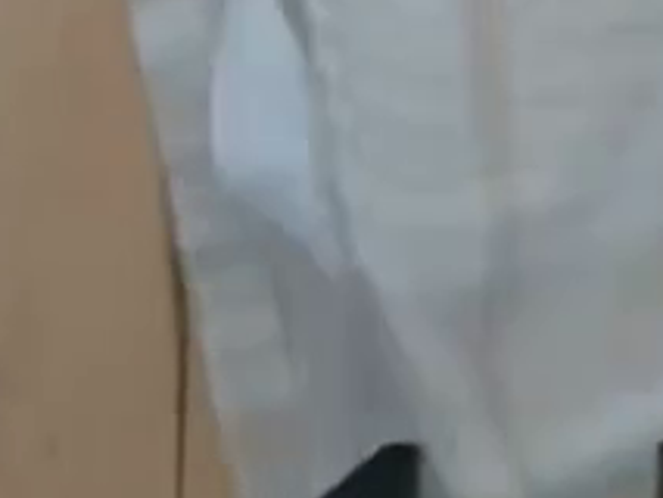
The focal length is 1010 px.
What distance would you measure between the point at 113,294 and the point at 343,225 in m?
0.037

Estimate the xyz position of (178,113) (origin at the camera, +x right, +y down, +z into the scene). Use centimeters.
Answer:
(-2.3, -2.1, 16.4)

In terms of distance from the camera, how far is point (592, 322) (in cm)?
15.4

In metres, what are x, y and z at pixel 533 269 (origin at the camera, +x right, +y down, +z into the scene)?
(0.032, 0.003, 0.156)

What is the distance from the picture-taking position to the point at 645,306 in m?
0.153

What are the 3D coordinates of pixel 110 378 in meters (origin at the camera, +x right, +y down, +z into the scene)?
(-0.034, 0.020, 0.161)

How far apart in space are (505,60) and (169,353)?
0.228ft

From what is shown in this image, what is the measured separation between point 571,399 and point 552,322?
0.041 ft

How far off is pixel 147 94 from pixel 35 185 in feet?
0.074

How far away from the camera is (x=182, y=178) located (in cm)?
16.3

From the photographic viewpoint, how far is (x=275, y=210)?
0.161 m

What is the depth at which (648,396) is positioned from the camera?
151 mm

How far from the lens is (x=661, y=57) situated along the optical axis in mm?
158

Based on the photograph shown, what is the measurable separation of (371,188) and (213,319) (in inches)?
1.26

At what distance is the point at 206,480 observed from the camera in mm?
157

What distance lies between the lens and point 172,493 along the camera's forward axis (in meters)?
0.158

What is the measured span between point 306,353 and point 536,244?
4.0cm

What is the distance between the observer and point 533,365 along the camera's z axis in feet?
0.505
